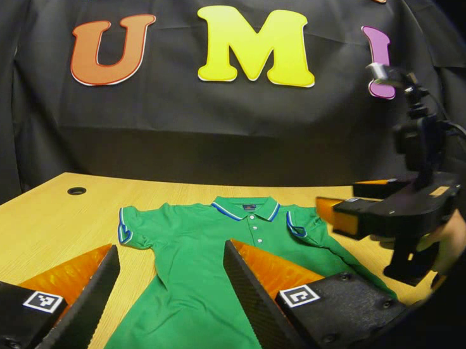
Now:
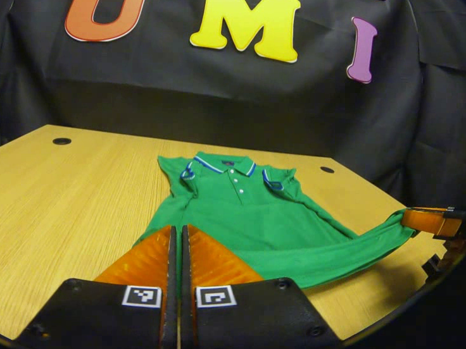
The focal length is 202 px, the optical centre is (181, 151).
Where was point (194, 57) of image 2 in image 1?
[205, 92]
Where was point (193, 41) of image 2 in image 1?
[202, 75]
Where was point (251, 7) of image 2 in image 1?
[256, 30]
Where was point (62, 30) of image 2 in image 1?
[69, 75]
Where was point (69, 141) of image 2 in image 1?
[84, 190]
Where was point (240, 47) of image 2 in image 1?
[252, 77]
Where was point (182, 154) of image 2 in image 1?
[200, 200]
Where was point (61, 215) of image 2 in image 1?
hidden
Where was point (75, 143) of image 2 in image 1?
[89, 193]
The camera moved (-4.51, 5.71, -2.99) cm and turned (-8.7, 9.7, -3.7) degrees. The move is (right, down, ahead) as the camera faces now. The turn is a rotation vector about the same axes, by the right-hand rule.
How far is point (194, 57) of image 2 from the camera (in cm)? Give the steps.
In image 1: (205, 92)
Lens distortion: too large to triangulate
Depth ≈ 51.8 cm
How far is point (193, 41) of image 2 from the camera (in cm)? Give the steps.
In image 1: (202, 75)
Lens distortion: too large to triangulate
Depth ≈ 49.9 cm
